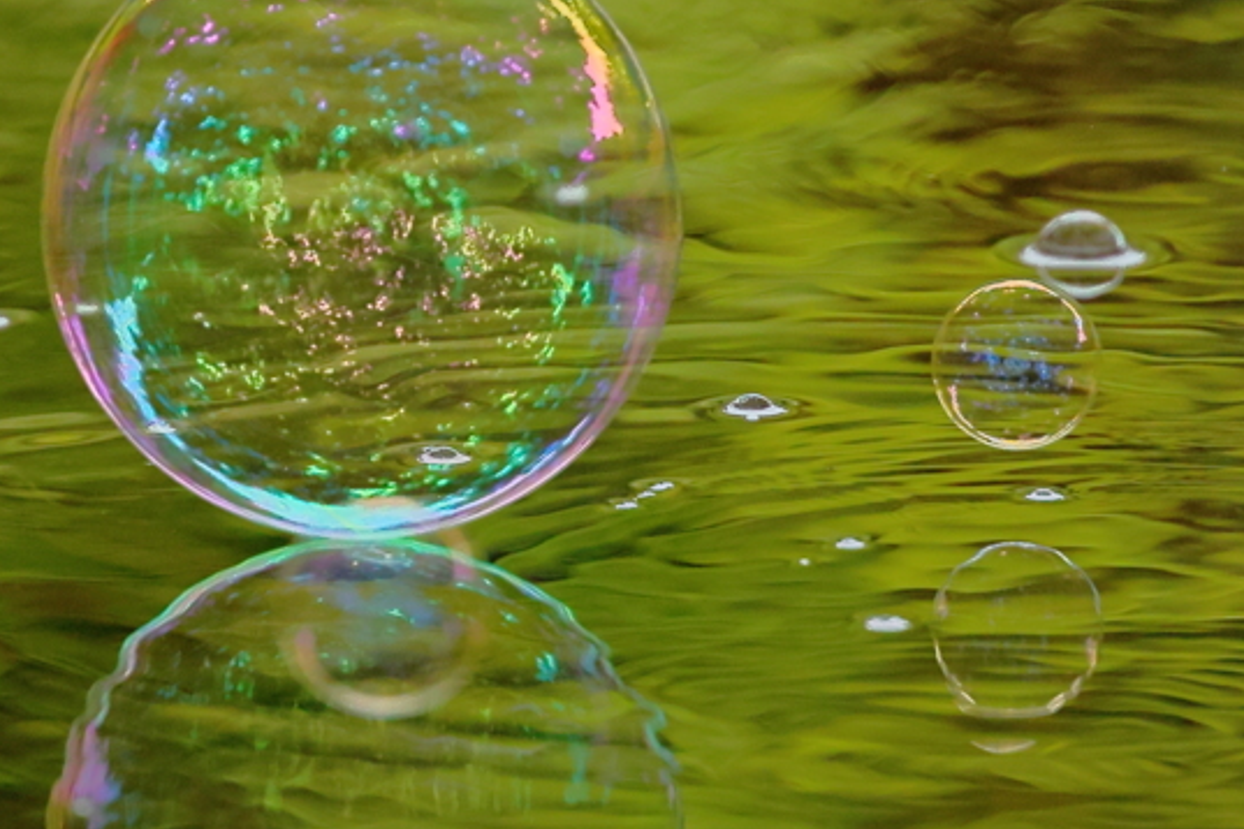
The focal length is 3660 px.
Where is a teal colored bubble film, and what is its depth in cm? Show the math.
Location: (362, 221)
Opposite edges: (49, 207), (679, 235)
Span in pixels = sqrt((679 - 49)^2 + (235 - 207)^2) = 631 px
Physical span: about 5.0 cm
Depth = focal length * physical span / span in pixels = 3660 * 5.0 / 631 = 29.0 cm
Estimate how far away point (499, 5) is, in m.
0.288
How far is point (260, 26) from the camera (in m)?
0.286
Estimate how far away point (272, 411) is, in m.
0.294
